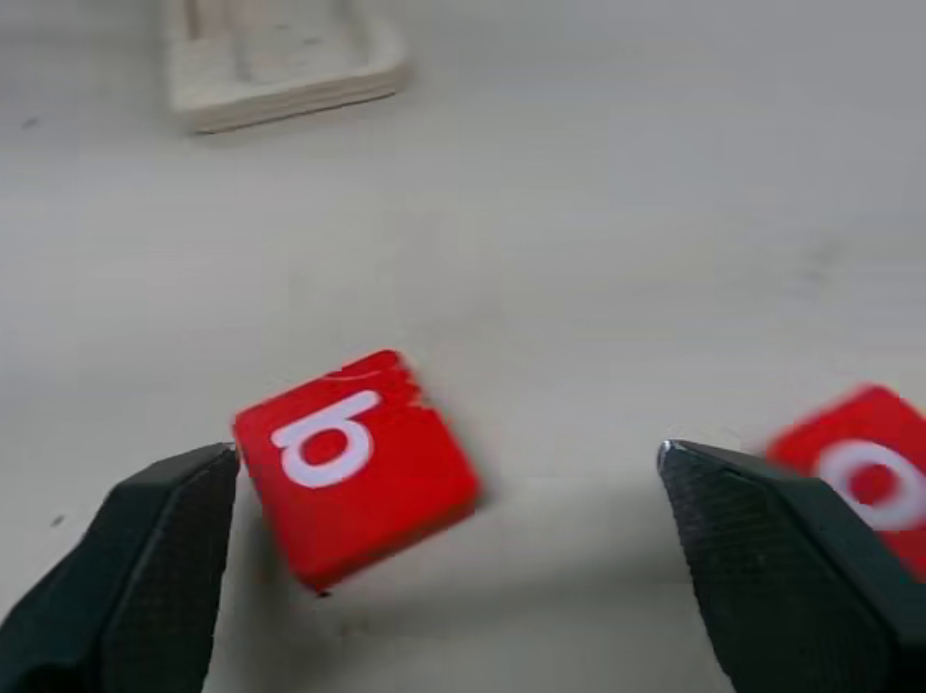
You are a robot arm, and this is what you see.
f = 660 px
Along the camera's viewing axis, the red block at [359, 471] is 4 inches out.
